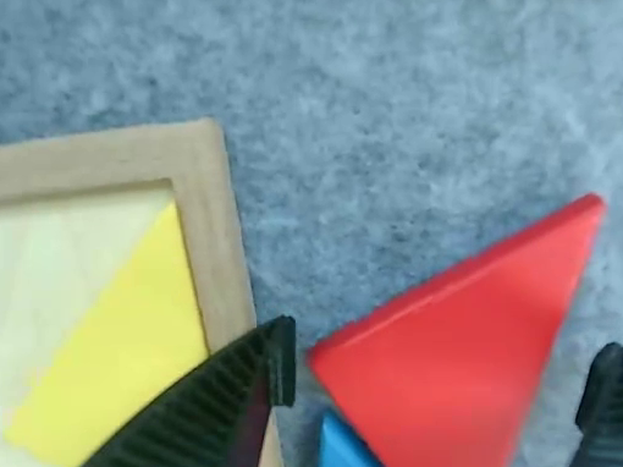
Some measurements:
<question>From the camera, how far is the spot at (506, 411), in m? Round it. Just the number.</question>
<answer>0.12</answer>
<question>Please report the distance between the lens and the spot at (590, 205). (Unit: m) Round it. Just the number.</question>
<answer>0.10</answer>
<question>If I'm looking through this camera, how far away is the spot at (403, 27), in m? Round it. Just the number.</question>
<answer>0.10</answer>
